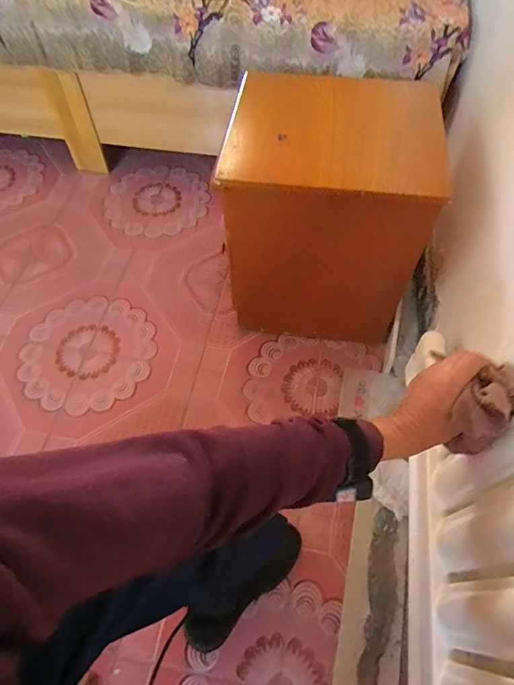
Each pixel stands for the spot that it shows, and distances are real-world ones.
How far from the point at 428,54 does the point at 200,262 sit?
0.807 m

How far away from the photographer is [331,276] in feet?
3.309

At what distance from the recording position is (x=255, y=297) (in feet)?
3.720

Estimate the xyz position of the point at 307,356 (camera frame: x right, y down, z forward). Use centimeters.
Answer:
(13.6, 3.9, 114.2)

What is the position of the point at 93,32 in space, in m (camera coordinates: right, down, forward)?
(-0.444, -0.843, 1.159)

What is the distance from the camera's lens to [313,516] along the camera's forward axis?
914 mm

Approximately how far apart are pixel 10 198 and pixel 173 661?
1.467m

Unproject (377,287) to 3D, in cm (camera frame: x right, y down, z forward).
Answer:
(27.4, -12.5, 97.3)

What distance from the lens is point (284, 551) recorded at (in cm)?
82.3

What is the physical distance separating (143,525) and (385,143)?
781mm

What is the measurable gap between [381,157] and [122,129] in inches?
37.88

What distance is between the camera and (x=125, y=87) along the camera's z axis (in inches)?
49.53

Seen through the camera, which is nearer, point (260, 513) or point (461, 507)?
point (260, 513)

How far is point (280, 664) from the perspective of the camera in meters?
0.790

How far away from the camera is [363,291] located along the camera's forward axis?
1.005 meters

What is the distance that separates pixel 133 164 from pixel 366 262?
1.014 meters

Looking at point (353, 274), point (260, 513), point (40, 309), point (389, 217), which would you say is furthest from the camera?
point (40, 309)

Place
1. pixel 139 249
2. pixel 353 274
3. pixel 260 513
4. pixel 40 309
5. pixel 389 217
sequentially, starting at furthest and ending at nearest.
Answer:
1. pixel 139 249
2. pixel 40 309
3. pixel 353 274
4. pixel 389 217
5. pixel 260 513

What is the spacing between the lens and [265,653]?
2.623ft

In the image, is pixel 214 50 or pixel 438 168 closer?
pixel 438 168

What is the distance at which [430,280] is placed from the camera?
1.114 m

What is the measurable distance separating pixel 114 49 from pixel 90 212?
1.599 feet

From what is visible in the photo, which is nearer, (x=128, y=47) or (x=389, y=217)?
(x=389, y=217)
